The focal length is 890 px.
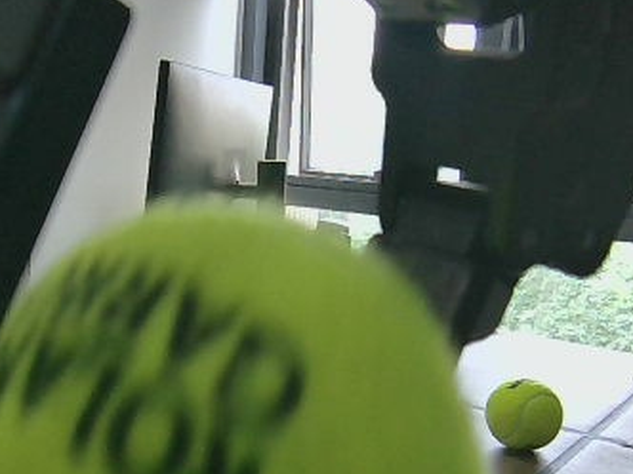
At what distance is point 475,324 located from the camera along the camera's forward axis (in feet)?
0.675

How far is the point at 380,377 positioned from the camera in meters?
0.123

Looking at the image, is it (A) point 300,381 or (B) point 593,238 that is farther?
(B) point 593,238

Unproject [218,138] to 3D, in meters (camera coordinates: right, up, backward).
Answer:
(-0.134, 0.134, -1.214)

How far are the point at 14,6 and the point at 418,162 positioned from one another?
12.1cm

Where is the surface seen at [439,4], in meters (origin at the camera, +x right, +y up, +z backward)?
(0.023, 0.045, -0.181)

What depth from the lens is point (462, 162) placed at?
0.214m

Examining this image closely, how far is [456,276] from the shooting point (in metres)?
0.205

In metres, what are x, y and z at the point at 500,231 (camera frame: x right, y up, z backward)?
(0.040, 0.001, -0.202)

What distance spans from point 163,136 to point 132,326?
923 mm

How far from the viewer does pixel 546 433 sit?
82.2cm

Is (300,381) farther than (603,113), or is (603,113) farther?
(603,113)

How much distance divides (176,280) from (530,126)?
0.094 m

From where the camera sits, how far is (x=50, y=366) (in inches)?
5.17

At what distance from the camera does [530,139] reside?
0.637 feet

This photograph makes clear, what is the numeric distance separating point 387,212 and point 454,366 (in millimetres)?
89

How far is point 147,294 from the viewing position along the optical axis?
0.132m

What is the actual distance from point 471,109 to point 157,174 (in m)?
0.850

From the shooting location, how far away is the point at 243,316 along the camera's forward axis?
124mm
